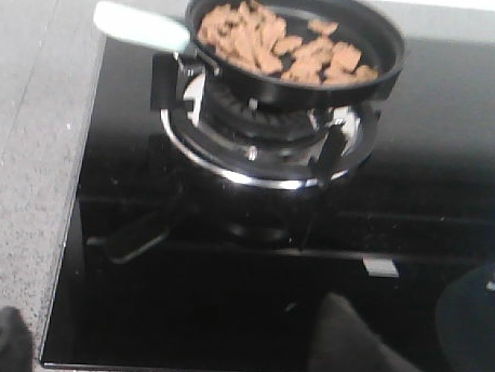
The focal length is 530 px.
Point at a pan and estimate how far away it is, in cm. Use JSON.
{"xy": [365, 28], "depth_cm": 42.5}
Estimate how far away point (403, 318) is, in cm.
33.3
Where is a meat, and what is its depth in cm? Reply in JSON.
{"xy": [245, 34], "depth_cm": 40.2}
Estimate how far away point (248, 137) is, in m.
0.407
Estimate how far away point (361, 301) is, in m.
0.339
